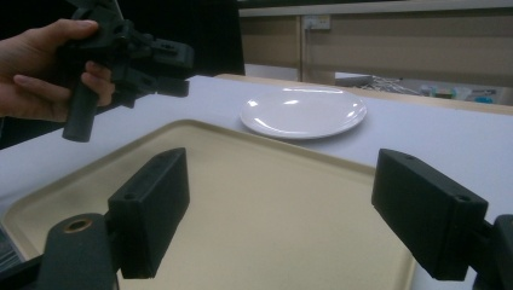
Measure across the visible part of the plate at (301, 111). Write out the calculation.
Real size ≈ 19.7 cm
Opposite edges: (241, 112), (365, 112)
Size in the image = 365 − 241 = 124 px
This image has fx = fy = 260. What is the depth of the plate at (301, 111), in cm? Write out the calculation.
Distance = focal length × real size / size in the image = 260 × 19.7 / 124 = 41.3 cm
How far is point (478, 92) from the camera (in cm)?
119.1
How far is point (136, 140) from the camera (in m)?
0.395
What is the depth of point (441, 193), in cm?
7.0
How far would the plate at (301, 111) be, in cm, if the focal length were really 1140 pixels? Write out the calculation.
Distance = focal length × real size / size in the image = 1140 × 19.7 / 124 = 181.1 cm
